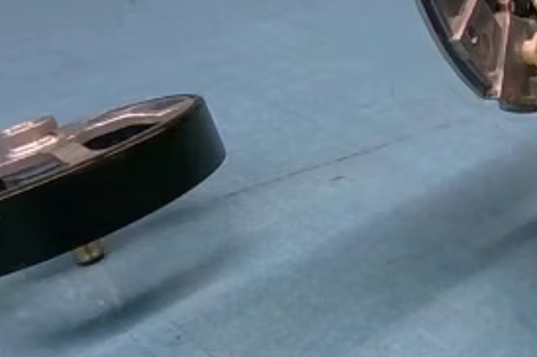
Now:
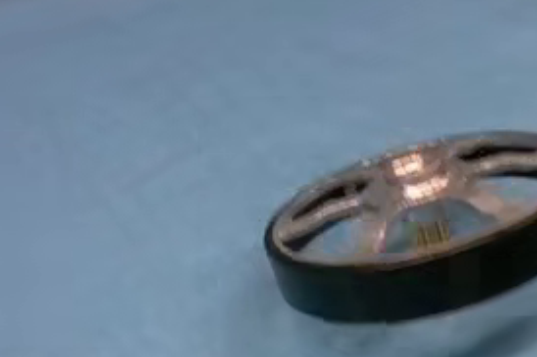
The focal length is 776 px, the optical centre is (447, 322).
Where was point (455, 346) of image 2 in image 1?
[77, 316]
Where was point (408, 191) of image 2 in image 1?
[13, 153]
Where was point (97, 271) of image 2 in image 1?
out of view
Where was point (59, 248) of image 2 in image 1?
out of view
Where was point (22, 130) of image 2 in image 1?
out of view
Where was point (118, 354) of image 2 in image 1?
out of view
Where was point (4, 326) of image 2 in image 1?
out of view
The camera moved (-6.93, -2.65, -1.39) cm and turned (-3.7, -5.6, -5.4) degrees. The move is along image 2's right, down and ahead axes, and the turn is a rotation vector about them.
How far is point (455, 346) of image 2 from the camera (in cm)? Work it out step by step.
Match in image 1: (77, 316)
Lens distortion: small
Corrected for the turn = (77, 316) rotated by (3.7, 5.6, 5.4) degrees = (169, 237)
Parallax in x = 169 - 455 = -286 px
Pixels from centre = 169 - 447 = -278 px
Depth = (focal length * move right - pixels from centre * move ahead) / parallax = (776 * (-6.93) - (-278) * (-1.39)) / (-286) = (-5377.68 - 386.42) / (-286) = -5764.1 / (-286) = 20.2 cm
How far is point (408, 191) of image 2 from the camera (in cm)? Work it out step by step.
Match in image 1: (13, 153)
Lens distortion: too large to triangulate
Depth by eye ≈ 19.5 cm
